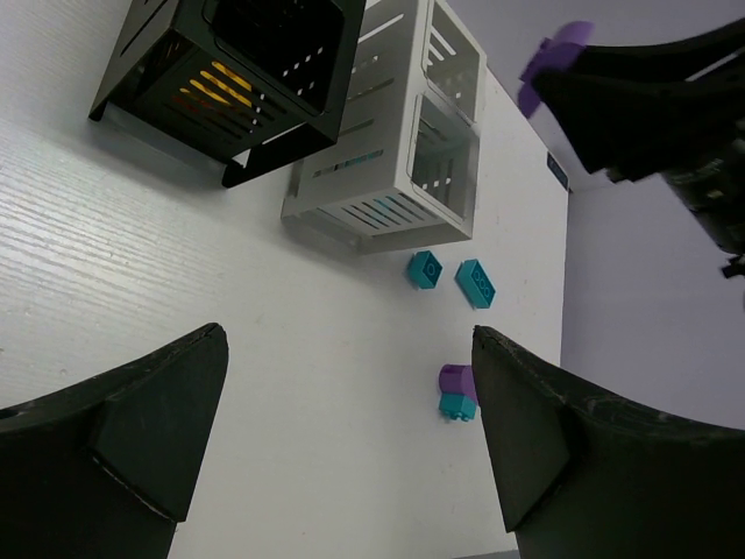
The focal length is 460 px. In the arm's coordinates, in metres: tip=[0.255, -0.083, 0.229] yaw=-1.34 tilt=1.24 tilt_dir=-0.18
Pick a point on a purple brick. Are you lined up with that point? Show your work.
Purple brick: pixel (456, 377)
Where the gripper would land if lowered vertically: (102, 345)
Offset right in the image ≈ 0.379 m
Offset up in the image ≈ -0.031 m
Image right, in the arm's axes = (cos(yaw), sin(yaw)) = (cos(-1.34), sin(-1.34)) = (0.229, -0.973)
Image up, in the arm's axes = (-sin(yaw), cos(yaw)) = (0.973, 0.229)
Move = offset right × image right + offset up × image up = 0.379 × (0.229, -0.973) + (-0.031) × (0.973, 0.229) = (0.057, -0.376) m
New position = tip + move = (0.255, -0.083) + (0.057, -0.376) = (0.312, -0.459) m
Distance to move = √(0.057² + (-0.376)²) = 0.380 m
Lined up (within 0.02 m)? 0.380 ≥ 0.02, so no
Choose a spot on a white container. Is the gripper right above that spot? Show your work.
White container: pixel (394, 186)
Where the gripper would land if lowered vertically: (102, 345)
Offset right in the image ≈ 0.132 m
Offset up in the image ≈ 0.110 m
Image right, in the arm's axes = (cos(yaw), sin(yaw)) = (cos(-1.34), sin(-1.34)) = (0.229, -0.973)
Image up, in the arm's axes = (-sin(yaw), cos(yaw)) = (0.973, 0.229)
Move = offset right × image right + offset up × image up = 0.132 × (0.229, -0.973) + 0.110 × (0.973, 0.229) = (0.137, -0.103) m
New position = tip + move = (0.255, -0.083) + (0.137, -0.103) = (0.392, -0.186) m
Distance to move = √(0.137² + (-0.103)²) = 0.171 m
Lined up (within 0.02 m)? 0.171 ≥ 0.02, so no
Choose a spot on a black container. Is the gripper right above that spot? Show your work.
Black container: pixel (234, 76)
Where the gripper would land if lowered vertically: (102, 345)
Offset right in the image ≈ 0.015 m
Offset up in the image ≈ 0.146 m
Image right, in the arm's axes = (cos(yaw), sin(yaw)) = (cos(-1.34), sin(-1.34)) = (0.229, -0.973)
Image up, in the arm's axes = (-sin(yaw), cos(yaw)) = (0.973, 0.229)
Move = offset right × image right + offset up × image up = 0.015 × (0.229, -0.973) + 0.146 × (0.973, 0.229) = (0.145, 0.019) m
New position = tip + move = (0.255, -0.083) + (0.145, 0.019) = (0.400, -0.064) m
Distance to move = √(0.145² + 0.019²) = 0.146 m
Lined up (within 0.02 m)? 0.146 ≥ 0.02, so no
